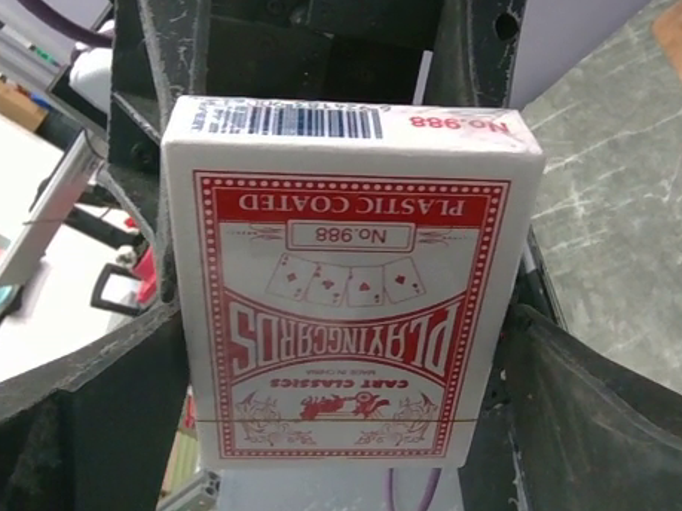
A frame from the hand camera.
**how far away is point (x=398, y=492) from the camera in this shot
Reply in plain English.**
In this image, the depth of point (x=398, y=492) is roughly 57.1 cm.

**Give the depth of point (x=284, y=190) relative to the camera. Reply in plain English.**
From where the picture was taken, point (x=284, y=190) is about 11.4 cm away.

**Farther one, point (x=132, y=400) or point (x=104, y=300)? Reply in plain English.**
Between point (x=132, y=400) and point (x=104, y=300), the greater distance from the camera belongs to point (x=104, y=300).

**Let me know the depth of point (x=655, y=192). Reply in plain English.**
Along the camera's viewing axis, point (x=655, y=192) is 52.0 cm out.

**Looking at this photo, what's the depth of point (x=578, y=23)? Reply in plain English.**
In this image, the depth of point (x=578, y=23) is roughly 70.3 cm.

